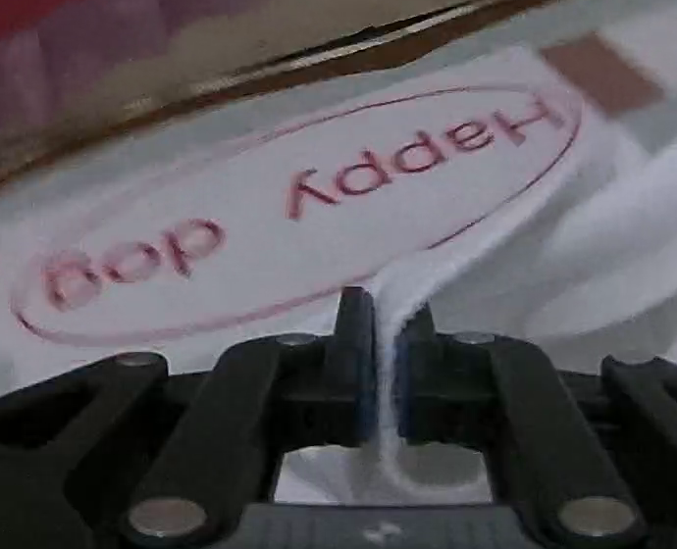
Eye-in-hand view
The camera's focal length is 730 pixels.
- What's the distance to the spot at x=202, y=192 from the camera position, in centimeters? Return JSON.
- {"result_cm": 33.1}
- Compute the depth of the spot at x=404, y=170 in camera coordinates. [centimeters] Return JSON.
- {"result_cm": 33.1}
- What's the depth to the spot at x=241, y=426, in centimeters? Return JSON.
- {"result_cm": 8.2}
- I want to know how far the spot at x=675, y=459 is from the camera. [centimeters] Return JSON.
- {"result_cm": 7.3}
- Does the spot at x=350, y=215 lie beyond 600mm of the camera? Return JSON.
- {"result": false}
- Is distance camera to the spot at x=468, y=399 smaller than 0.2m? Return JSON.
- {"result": true}
